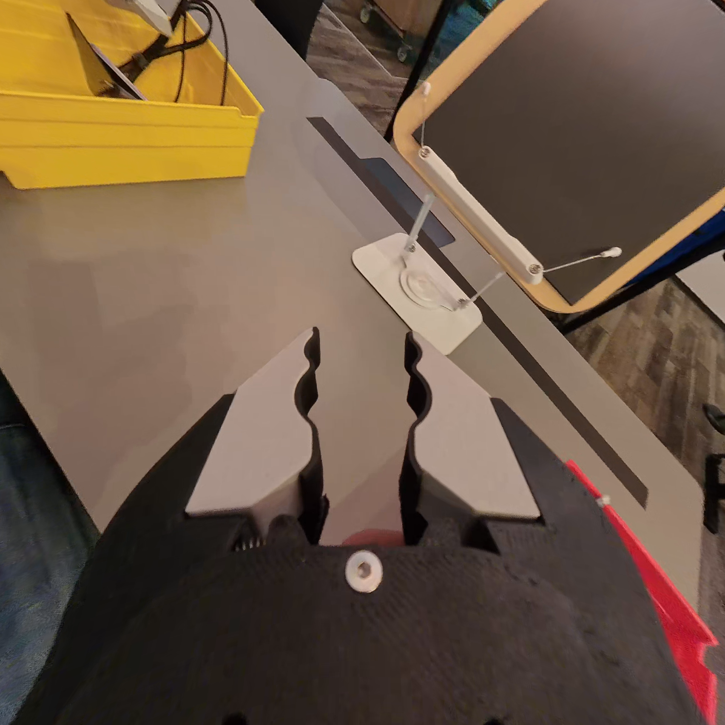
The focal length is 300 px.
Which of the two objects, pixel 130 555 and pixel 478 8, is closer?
pixel 130 555

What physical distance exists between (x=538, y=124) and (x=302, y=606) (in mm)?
488

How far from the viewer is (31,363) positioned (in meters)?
0.269

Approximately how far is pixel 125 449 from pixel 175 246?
0.246m

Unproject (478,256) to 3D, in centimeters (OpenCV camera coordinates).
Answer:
(25.2, -22.9, 65.7)

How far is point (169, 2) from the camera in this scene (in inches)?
24.92

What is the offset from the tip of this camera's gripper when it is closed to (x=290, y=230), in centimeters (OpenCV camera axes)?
(-11.2, -18.8, 31.6)

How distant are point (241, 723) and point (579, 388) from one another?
0.698 m

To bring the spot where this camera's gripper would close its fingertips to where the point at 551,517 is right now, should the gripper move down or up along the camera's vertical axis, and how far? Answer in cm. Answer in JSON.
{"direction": "down", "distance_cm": 4.6}

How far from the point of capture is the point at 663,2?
348mm

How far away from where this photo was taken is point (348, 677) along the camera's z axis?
0.039 m

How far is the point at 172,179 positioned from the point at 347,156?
14.12 inches

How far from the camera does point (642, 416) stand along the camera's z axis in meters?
1.948

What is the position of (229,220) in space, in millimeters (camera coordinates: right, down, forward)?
(-188, -201, 430)

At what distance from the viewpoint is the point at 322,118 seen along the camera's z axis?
65.5 cm

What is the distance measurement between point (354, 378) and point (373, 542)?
18.4cm

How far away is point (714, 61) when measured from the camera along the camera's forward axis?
33.9 cm

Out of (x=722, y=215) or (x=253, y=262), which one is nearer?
(x=253, y=262)

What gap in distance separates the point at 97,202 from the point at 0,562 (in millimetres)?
368

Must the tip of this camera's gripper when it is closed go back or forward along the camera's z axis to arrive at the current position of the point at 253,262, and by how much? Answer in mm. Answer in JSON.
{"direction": "forward", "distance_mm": 262}

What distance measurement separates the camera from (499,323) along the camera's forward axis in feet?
1.897

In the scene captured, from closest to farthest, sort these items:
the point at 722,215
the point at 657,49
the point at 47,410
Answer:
the point at 47,410, the point at 657,49, the point at 722,215

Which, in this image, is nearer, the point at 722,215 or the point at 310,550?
the point at 310,550

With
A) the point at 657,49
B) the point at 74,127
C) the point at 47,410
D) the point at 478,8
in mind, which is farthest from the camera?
the point at 478,8

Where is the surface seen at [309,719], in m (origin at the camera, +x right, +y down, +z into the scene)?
(-0.006, 0.043, 0.036)

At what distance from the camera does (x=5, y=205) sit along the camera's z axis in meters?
0.317

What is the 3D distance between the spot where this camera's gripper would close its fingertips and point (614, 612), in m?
0.124
